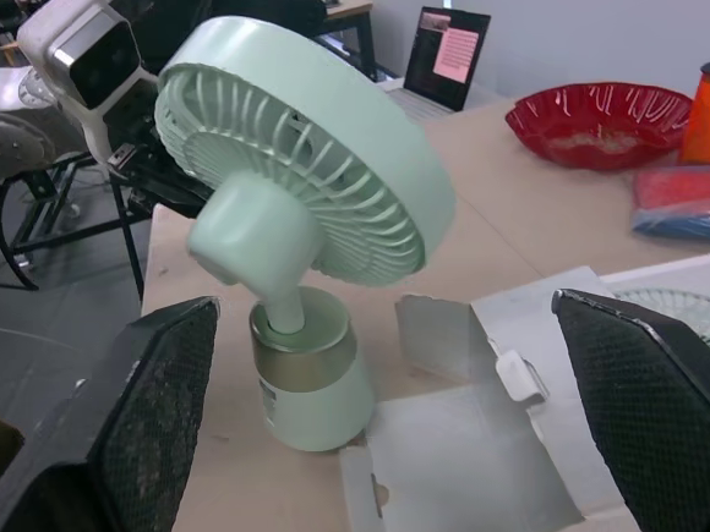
Measured from the camera, the closer of the surface at (349, 163) and the surface at (375, 280) is the surface at (349, 163).
Judging by eye, the surface at (211, 231) is 8.2 inches from the camera.
The surface at (465, 409) has a depth from the camera of 14.0 inches.
Along the camera's viewing axis, the surface at (353, 149) is 6.4 inches out.
Relative to the camera, the surface at (585, 94) sits at a depth of 26.6 inches.
